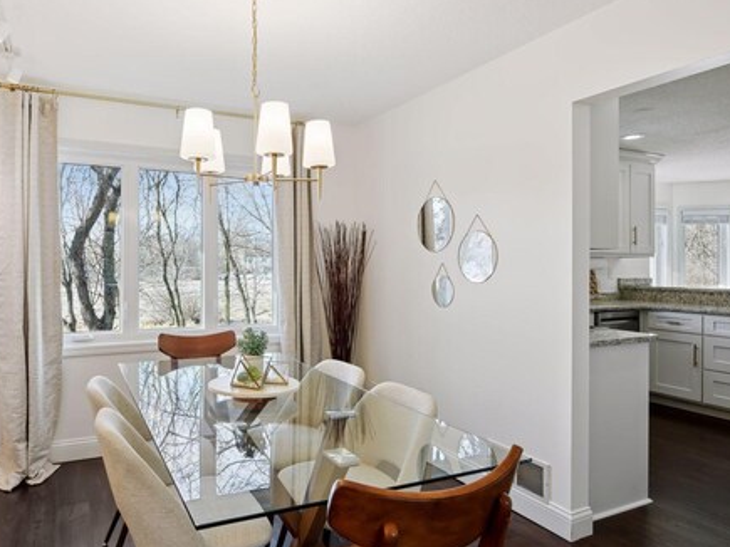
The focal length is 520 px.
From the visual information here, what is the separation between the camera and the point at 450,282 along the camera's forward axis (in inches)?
136

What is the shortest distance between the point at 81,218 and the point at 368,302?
7.49 ft

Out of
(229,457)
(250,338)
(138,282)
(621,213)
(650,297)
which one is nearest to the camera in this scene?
(229,457)

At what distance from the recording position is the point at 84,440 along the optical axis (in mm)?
3355

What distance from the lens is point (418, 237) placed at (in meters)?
3.73

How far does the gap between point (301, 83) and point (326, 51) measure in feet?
1.68

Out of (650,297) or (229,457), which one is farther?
(650,297)

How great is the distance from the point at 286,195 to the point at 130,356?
1657 millimetres

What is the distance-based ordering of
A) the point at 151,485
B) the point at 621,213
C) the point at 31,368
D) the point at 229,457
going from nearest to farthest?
the point at 151,485 < the point at 229,457 < the point at 31,368 < the point at 621,213

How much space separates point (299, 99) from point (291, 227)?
942mm

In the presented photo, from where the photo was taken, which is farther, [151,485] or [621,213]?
[621,213]

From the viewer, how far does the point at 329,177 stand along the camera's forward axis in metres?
4.32

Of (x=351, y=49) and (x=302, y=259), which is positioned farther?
(x=302, y=259)

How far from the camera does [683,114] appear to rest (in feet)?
14.4

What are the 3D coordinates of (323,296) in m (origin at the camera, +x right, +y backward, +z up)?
(-0.35, -4.16, -0.18)

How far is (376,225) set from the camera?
4208mm

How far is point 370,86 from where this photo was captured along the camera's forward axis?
3461 mm

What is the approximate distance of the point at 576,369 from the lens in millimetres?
2683

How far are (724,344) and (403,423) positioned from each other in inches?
157

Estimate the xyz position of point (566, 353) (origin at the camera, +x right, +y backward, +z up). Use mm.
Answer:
(963, -2703, -388)

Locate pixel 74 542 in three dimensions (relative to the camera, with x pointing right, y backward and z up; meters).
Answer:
(-1.38, -2.33, -1.28)

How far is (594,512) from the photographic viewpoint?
2.94 metres

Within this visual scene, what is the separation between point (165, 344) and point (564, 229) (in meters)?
2.38
